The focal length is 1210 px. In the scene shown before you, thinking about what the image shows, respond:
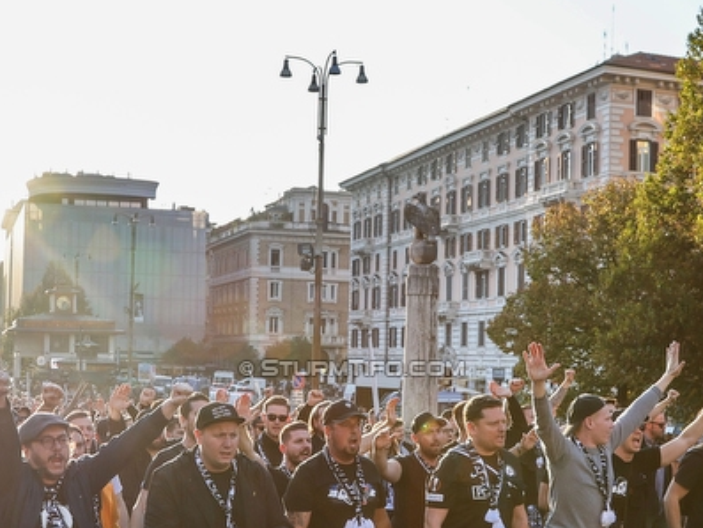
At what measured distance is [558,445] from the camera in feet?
22.8

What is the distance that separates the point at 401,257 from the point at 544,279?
3623 cm

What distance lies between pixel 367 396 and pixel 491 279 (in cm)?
4597

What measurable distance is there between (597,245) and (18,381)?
41.3 metres

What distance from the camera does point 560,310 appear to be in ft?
133

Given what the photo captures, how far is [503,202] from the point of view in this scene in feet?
219

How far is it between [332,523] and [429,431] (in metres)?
1.19

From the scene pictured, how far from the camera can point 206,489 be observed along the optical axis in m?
5.63

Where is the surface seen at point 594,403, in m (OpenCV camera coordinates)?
(1.39, 0.80, 6.88)

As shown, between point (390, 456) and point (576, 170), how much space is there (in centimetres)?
5101

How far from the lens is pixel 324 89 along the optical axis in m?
27.6

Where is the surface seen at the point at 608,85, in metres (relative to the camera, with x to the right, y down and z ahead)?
(12.13, -8.32, 57.92)

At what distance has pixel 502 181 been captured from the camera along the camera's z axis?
67439 millimetres

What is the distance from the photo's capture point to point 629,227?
31.3m

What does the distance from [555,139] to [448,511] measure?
187 feet

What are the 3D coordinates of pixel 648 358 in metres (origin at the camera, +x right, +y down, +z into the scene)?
(7.25, 2.32, 29.31)

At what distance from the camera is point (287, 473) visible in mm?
8621

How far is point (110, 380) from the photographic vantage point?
69211 millimetres
